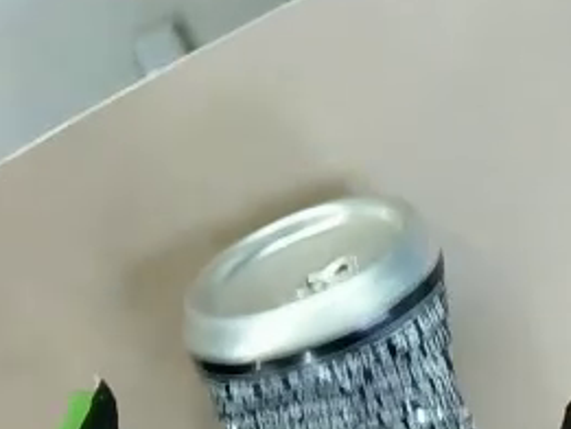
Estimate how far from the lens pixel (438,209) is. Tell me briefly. From the viewpoint of this photo, pixel (438,209) is 0.177 m away.
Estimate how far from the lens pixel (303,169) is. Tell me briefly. From the viewpoint of this photo, pixel (303,169) is 0.171 m away.
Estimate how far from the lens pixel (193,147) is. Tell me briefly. From the viewpoint of this photo, pixel (193,147) is 0.166 m away.
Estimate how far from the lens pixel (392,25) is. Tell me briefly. From the viewpoint of this photo, pixel (392,25) is 0.166 m away.
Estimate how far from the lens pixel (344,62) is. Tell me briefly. From the viewpoint of this photo, pixel (344,62) is 0.167 m away.
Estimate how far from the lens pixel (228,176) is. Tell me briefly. From the viewpoint of this photo, pixel (228,176) is 0.169 m away.
